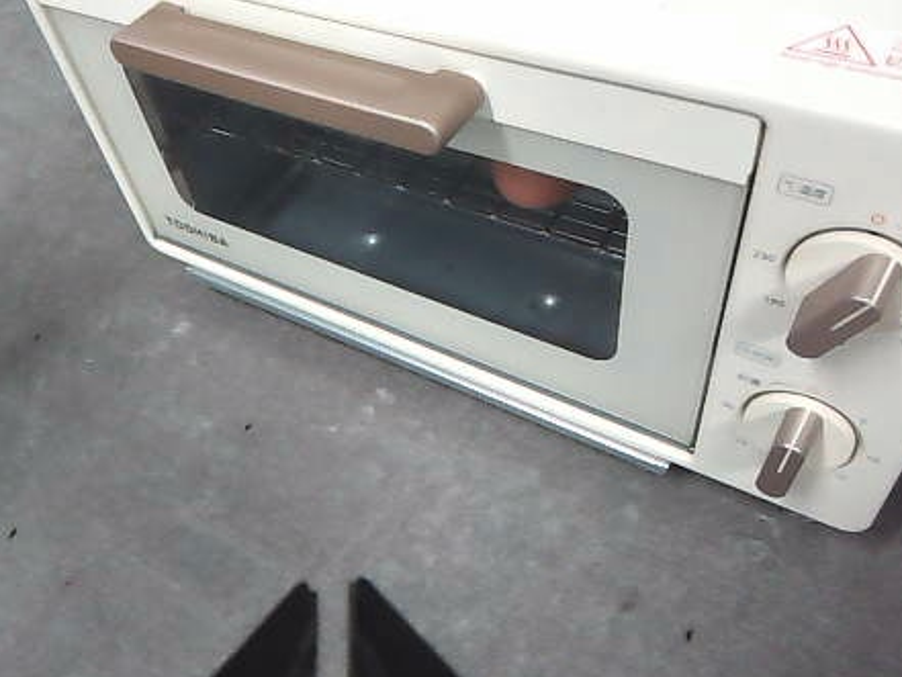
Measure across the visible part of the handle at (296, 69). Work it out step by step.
True size: about 2.3 cm
Opposite edges: (286, 112), (302, 46)
Apparent size = sqrt((302 - 286)^2 + (112 - 46)^2) = 68 px
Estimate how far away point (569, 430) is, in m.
0.400
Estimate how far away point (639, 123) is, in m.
0.258
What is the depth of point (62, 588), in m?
0.420
